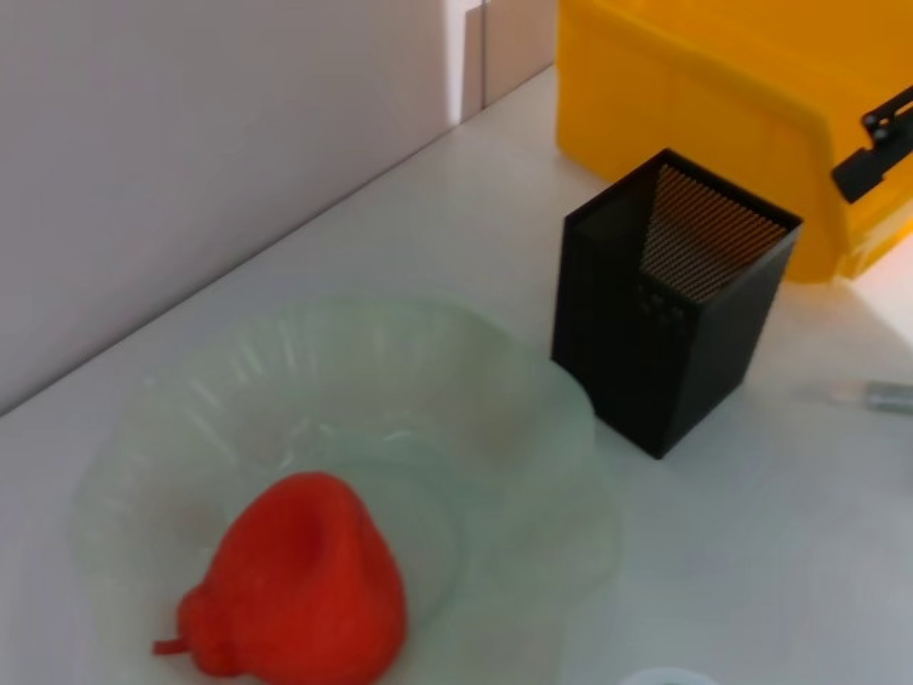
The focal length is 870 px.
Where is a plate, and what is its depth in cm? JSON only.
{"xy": [549, 455], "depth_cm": 37.8}
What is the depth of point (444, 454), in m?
0.42
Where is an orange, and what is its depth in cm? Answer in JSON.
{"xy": [293, 598], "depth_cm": 30.7}
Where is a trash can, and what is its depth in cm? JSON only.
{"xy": [713, 102], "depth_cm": 44.1}
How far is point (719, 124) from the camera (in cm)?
44.8
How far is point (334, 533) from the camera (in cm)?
31.7
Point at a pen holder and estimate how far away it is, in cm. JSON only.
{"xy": [671, 323], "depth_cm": 35.1}
